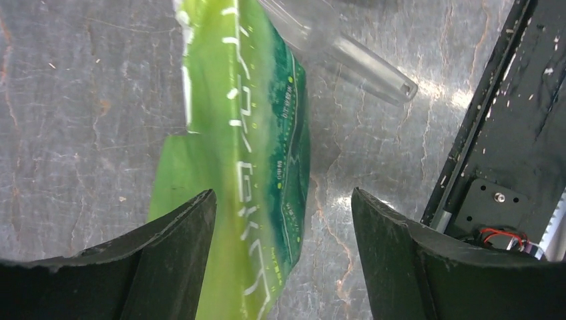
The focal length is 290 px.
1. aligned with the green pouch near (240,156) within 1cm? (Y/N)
N
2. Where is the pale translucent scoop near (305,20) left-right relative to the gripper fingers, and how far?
2.5cm right
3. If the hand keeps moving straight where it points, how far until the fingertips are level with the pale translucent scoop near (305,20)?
27.6cm
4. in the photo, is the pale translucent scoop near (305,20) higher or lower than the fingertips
higher
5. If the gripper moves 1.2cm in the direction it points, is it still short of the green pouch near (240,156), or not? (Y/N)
Y
